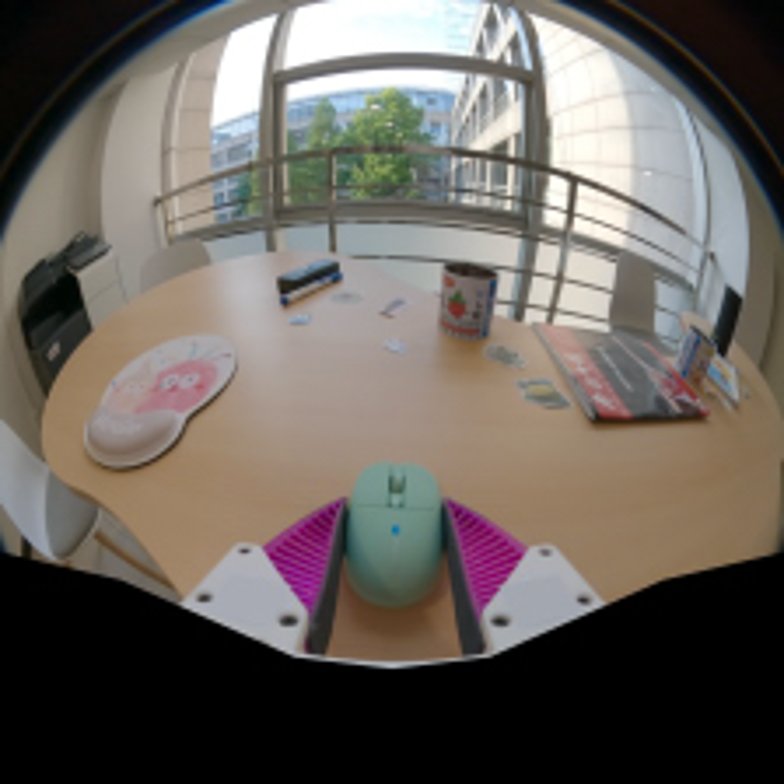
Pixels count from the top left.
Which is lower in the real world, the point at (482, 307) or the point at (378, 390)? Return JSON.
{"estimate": "point at (378, 390)"}
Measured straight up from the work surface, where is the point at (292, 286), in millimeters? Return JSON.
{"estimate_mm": 23}
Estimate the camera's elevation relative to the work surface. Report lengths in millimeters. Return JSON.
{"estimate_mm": 191}
